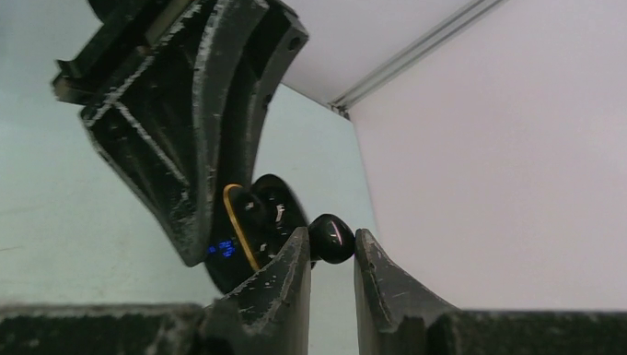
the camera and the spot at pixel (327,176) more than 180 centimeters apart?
no

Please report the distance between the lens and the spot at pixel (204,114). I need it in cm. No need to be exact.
roughly 17 centimeters

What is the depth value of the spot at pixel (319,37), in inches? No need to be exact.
roughly 33 inches

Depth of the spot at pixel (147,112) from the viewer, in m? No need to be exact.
roughly 0.18 meters

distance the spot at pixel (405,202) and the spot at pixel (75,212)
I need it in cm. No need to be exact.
roughly 61 centimeters

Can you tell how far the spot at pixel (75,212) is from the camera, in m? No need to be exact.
roughly 0.44 meters

